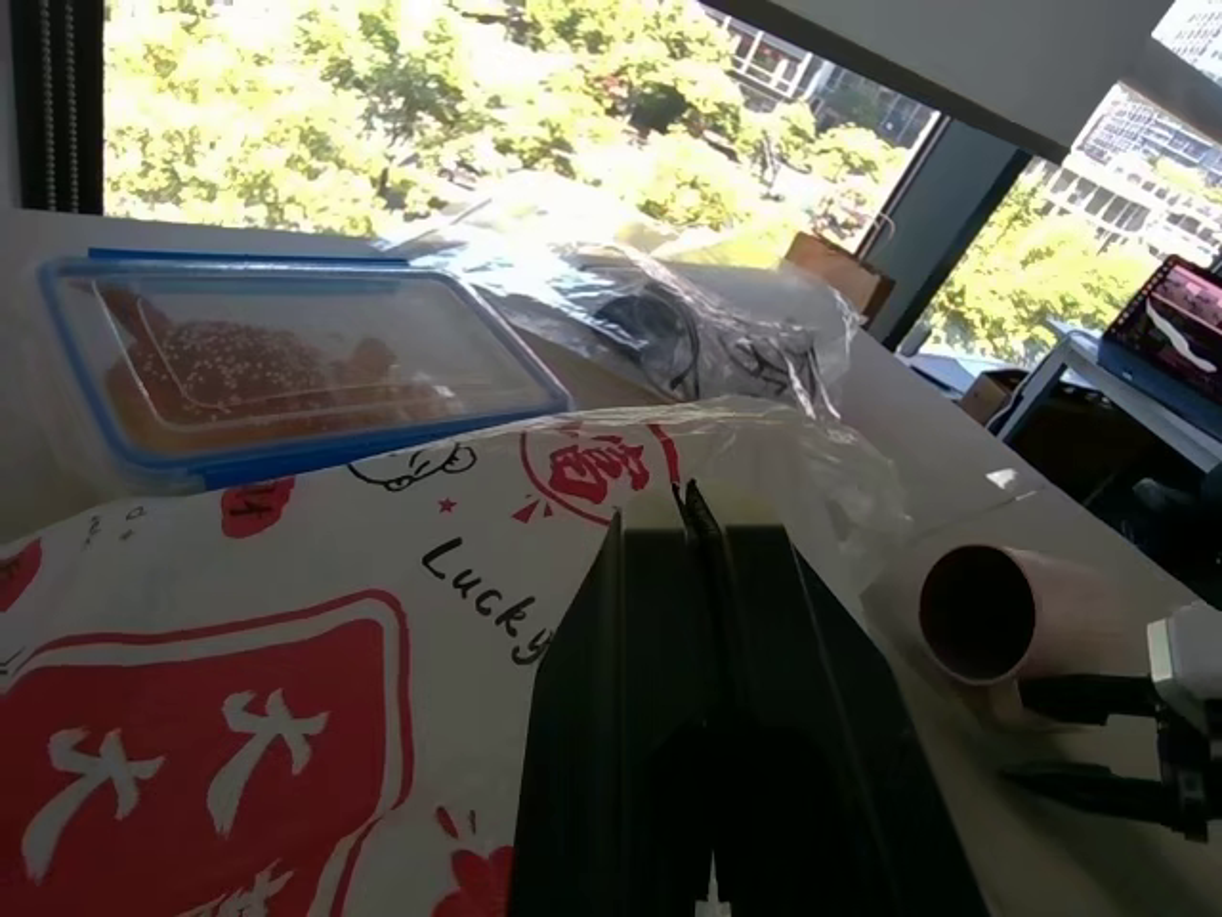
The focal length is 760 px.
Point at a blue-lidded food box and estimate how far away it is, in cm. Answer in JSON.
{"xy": [222, 373], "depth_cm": 30.8}
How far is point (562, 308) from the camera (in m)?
0.567
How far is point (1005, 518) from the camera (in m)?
0.631
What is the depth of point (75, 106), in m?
0.706
